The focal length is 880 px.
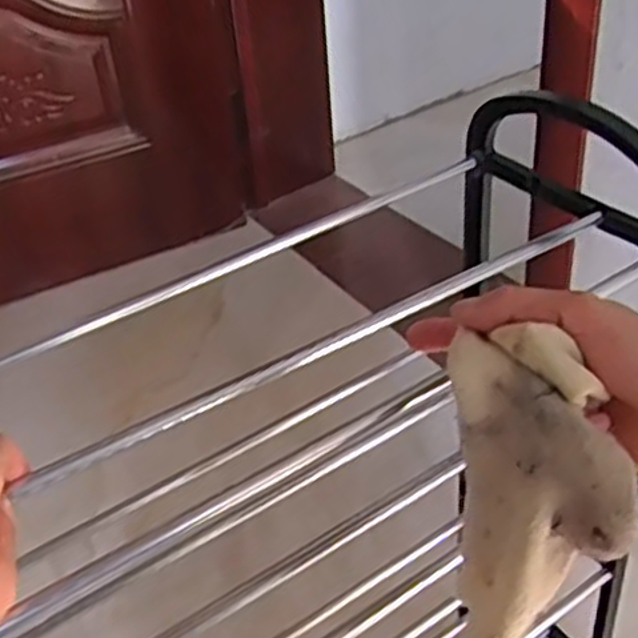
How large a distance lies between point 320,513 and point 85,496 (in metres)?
0.367

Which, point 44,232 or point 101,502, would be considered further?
point 44,232

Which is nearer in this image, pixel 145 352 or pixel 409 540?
pixel 409 540

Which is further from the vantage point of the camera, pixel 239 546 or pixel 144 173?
pixel 144 173

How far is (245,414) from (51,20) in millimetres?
764

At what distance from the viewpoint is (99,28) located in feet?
5.023

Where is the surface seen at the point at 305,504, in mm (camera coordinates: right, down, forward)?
(-19, 266, 1263)

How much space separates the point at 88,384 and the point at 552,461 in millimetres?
1201

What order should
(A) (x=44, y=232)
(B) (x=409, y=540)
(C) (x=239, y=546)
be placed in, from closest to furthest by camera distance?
1. (B) (x=409, y=540)
2. (C) (x=239, y=546)
3. (A) (x=44, y=232)

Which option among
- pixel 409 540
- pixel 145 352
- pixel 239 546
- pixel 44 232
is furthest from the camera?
pixel 44 232

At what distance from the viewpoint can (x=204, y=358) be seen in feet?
5.262

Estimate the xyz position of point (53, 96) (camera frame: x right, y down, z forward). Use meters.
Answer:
(-0.474, -0.398, 1.555)

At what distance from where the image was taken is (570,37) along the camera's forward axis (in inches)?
37.16

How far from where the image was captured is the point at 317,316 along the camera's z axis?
1687mm

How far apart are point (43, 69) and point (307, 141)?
0.617 metres

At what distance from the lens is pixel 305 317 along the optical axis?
5.516 ft

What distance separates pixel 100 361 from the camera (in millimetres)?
1510

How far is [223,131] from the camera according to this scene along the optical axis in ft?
5.859

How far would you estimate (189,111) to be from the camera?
1776 millimetres

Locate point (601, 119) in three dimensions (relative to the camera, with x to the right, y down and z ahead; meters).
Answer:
(0.188, -0.133, 0.582)

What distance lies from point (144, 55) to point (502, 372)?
1.489 meters

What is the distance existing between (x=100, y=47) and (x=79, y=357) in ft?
1.810

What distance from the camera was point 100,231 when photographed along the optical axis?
73.60 inches
